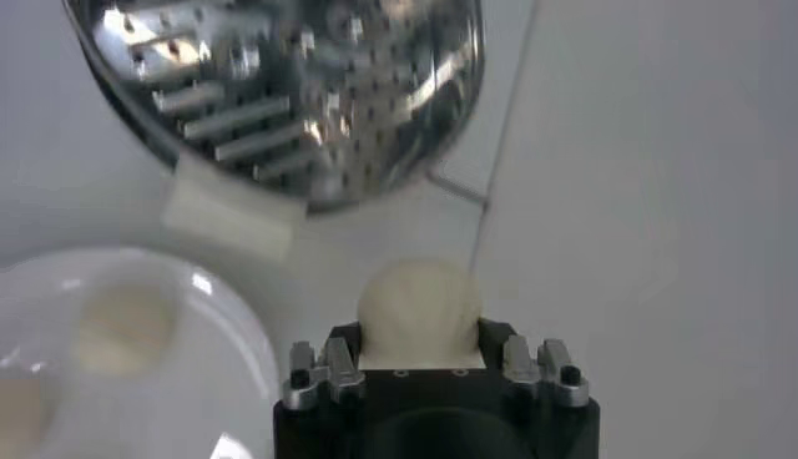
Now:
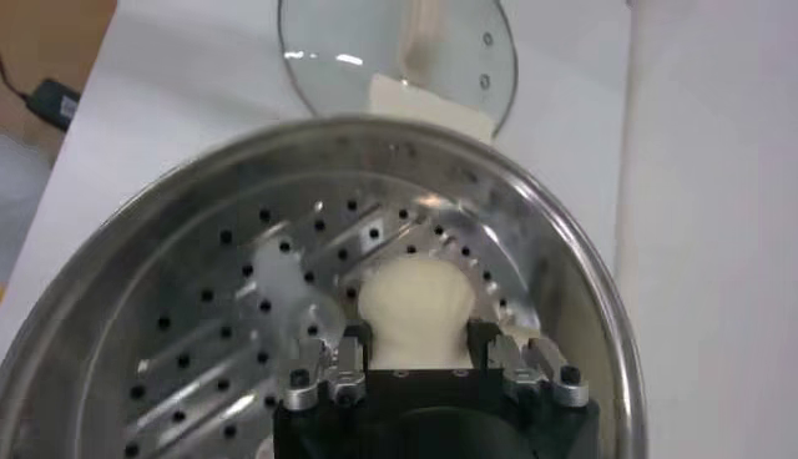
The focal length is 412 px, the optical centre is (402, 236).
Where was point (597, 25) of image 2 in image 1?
out of view
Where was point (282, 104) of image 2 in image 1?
out of view
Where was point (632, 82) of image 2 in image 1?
out of view
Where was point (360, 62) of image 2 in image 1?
out of view
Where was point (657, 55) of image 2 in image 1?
out of view
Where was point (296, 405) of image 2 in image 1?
on the gripper
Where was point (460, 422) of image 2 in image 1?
on the gripper
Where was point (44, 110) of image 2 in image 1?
out of view
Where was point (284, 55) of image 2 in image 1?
out of view
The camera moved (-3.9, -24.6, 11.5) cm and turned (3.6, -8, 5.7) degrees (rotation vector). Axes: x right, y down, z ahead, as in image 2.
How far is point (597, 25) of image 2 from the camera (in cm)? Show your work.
Same point in image 1: out of view, so can't triangulate
Estimated depth ≈ 57.2 cm
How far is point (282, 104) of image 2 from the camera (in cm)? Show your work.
Same point in image 1: out of view, so can't triangulate
Estimated depth ≈ 41.0 cm
